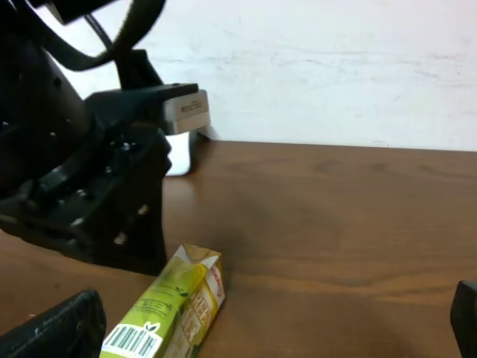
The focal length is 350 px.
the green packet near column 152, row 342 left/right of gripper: left
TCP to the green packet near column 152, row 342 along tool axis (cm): 8.0
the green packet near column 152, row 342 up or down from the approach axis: down
